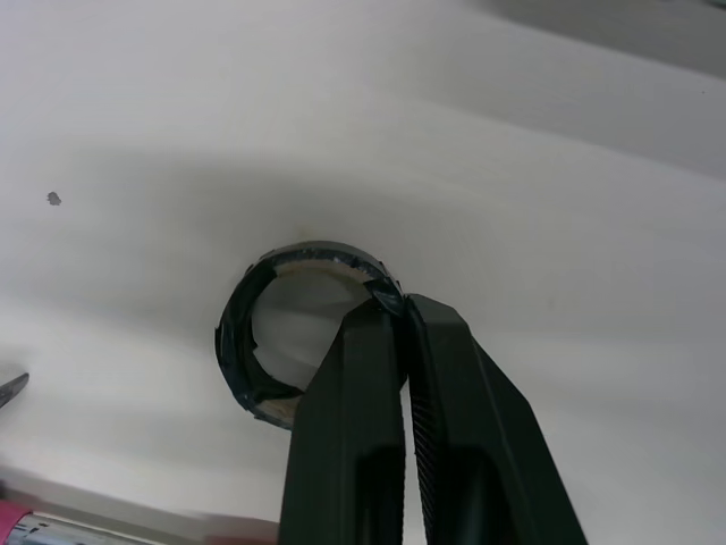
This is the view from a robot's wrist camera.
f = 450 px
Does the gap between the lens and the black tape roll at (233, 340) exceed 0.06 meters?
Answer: yep
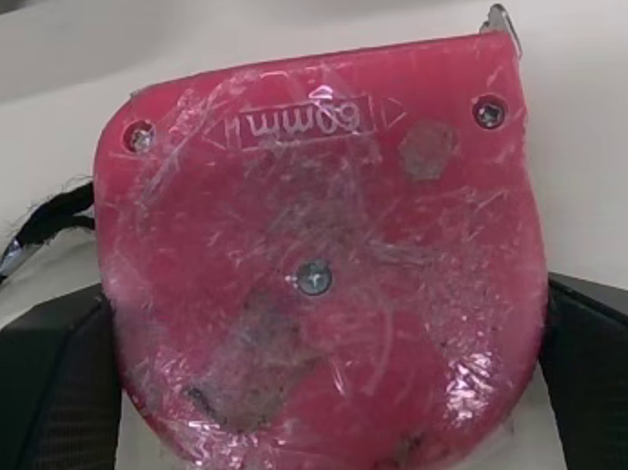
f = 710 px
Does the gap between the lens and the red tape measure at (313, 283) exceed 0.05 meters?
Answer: yep
